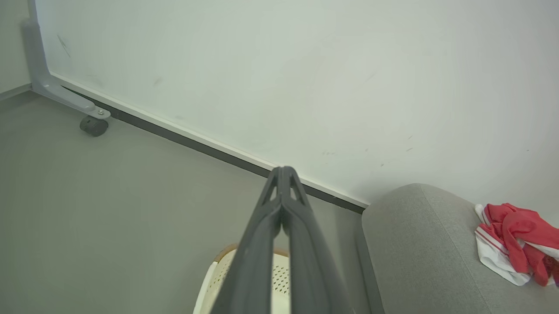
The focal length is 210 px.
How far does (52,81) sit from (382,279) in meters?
1.02

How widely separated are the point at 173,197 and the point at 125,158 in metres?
0.18

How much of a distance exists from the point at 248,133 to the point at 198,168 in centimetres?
20.0

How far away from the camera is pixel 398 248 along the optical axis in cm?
53.7

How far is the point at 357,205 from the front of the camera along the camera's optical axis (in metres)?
0.84

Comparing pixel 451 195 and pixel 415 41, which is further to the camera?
pixel 451 195

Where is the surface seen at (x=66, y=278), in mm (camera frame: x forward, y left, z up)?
(359, 396, -210)

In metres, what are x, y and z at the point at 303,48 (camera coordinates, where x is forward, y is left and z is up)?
(0.515, -0.056, 0.290)

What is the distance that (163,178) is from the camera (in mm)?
597

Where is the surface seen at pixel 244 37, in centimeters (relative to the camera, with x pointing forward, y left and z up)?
(50.5, 8.9, 31.3)

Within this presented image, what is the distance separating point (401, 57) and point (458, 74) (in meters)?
0.17

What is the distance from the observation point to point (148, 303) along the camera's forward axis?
39.7cm

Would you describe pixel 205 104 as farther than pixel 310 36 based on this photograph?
Yes

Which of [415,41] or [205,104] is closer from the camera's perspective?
[415,41]

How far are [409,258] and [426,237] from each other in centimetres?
6.3

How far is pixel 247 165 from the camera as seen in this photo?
2.455 ft

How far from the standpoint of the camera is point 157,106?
2.054ft

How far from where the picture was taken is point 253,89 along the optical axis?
0.58m

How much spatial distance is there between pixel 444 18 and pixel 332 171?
50.3 centimetres

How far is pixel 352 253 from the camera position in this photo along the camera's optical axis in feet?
2.38

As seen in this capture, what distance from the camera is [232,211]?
63.2 centimetres
